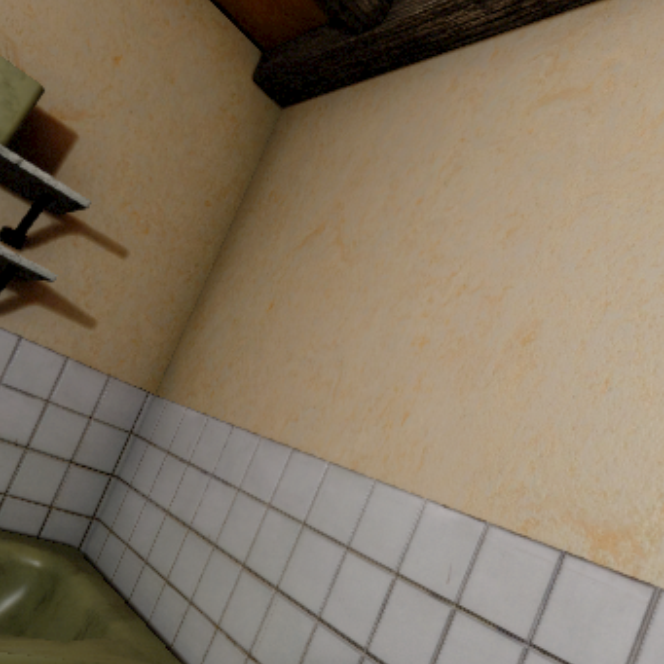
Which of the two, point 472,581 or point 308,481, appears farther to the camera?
point 308,481

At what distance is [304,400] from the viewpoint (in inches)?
72.9

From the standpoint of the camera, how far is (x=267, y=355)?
6.89ft

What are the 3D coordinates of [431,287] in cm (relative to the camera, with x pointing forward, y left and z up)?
(169, -26, 10)

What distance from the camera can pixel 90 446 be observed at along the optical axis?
2410mm

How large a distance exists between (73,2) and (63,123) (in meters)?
0.39

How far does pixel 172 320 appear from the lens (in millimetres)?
2599

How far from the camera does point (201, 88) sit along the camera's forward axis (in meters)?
2.63

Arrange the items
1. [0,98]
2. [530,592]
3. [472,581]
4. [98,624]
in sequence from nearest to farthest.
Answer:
1. [530,592]
2. [472,581]
3. [98,624]
4. [0,98]

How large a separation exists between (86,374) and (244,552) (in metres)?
1.06

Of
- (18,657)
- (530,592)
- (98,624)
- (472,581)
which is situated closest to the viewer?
(530,592)

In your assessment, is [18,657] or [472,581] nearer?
[472,581]

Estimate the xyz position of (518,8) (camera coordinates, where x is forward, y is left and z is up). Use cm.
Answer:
(188, -51, 86)

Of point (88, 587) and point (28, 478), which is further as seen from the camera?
point (28, 478)

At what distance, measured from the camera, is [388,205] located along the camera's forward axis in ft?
6.55

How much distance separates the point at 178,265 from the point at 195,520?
3.58 feet

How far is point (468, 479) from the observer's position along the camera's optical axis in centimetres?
132

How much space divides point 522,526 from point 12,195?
197cm

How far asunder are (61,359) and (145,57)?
1.14 meters

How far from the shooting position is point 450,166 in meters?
1.87

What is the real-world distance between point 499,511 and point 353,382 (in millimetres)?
616

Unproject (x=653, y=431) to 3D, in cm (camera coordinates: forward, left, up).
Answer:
(110, -58, -18)

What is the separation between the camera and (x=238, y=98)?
108 inches
